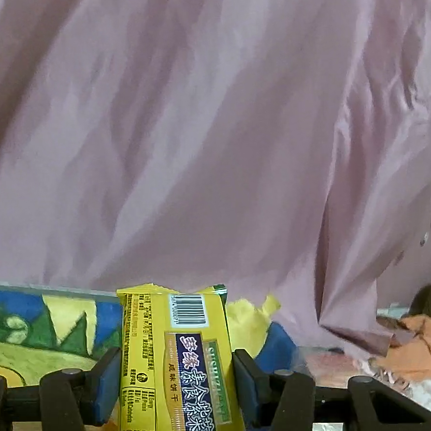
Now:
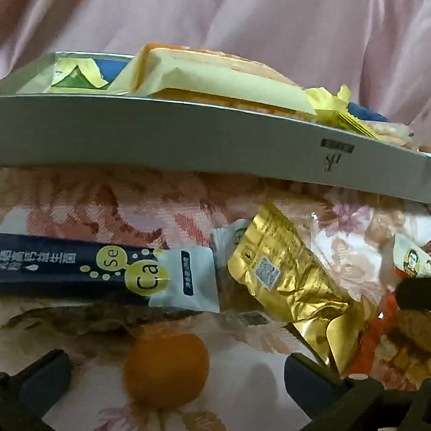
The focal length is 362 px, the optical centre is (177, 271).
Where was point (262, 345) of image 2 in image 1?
out of view
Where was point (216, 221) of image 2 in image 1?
out of view
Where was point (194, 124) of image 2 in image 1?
out of view
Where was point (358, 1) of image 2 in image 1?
[316, 145]
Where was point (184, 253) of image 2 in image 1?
out of view
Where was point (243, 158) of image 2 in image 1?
out of view
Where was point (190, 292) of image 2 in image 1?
out of view
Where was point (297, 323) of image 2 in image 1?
out of view
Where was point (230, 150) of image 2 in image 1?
out of view
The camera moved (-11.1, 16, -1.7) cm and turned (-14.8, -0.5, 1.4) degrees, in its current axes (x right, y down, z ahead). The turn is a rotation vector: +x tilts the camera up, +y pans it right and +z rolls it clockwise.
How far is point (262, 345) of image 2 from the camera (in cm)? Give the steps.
Same point in image 1: out of view, so can't triangulate
Estimated depth ≈ 17.8 cm
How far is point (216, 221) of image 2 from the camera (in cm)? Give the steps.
Same point in image 1: out of view, so can't triangulate
Estimated depth ≈ 21.8 cm
